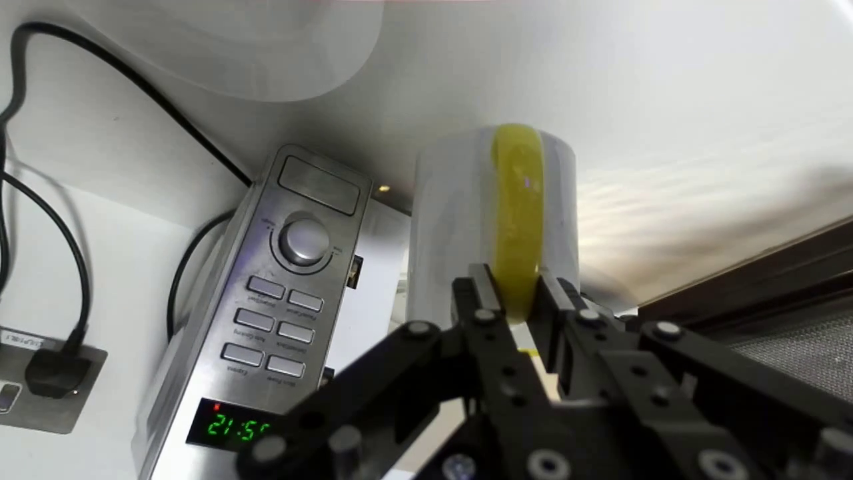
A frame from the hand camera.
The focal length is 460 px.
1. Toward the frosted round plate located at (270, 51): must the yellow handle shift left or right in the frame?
Left.
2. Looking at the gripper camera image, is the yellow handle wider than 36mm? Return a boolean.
False
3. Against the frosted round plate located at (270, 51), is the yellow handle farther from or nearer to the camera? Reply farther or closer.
Closer.
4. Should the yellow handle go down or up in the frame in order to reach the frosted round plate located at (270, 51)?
Up.
